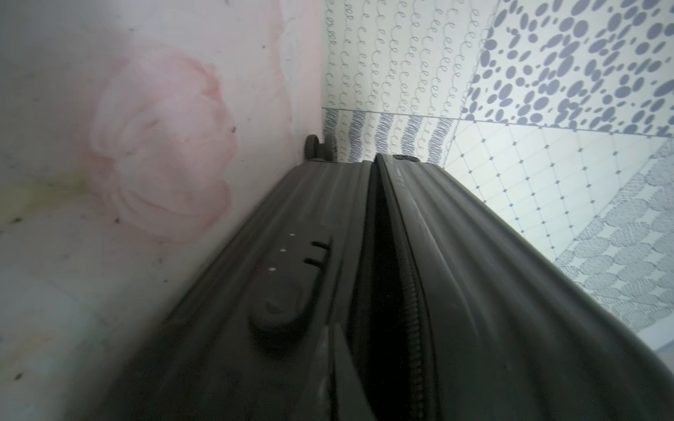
Input: Where along the depth axis is point (522, 49), counting from the camera? (in metres)
Output: 0.371 meters
Input: Give me the depth of point (301, 139). (in metres)
Output: 0.355 meters
Input: How far from the camera would you say point (607, 241) is? (in metres)
Output: 0.540 meters
